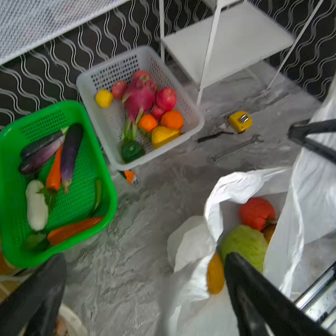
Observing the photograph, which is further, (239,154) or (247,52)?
(239,154)

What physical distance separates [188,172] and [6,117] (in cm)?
55.2

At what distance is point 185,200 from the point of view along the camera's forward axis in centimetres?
52.1

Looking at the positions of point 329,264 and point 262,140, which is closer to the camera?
point 329,264

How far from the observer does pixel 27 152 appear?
514mm

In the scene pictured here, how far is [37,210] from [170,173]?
1.192 ft

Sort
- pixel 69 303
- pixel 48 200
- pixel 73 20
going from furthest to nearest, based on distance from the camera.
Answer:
1. pixel 48 200
2. pixel 69 303
3. pixel 73 20

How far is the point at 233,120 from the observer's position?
58.8 centimetres

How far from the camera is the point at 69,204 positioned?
0.501 m

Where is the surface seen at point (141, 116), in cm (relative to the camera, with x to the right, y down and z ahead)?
(-7.9, -14.0, 53.2)

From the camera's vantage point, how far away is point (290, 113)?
24.55 inches

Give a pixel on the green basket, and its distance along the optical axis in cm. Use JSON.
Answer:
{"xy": [2, 180], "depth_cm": 42.8}

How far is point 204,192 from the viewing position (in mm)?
531

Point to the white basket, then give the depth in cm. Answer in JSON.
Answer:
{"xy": [104, 76], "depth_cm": 58.0}

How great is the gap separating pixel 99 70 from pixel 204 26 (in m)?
0.333

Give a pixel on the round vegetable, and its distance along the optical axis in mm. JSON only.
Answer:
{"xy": [257, 212], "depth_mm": 465}

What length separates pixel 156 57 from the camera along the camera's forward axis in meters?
0.567

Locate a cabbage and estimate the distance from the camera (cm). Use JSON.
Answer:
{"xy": [244, 244], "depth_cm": 41.9}

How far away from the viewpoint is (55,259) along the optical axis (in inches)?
3.28

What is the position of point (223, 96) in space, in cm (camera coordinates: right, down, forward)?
(18.2, -22.5, 64.5)

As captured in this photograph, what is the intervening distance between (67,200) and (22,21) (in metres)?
0.391
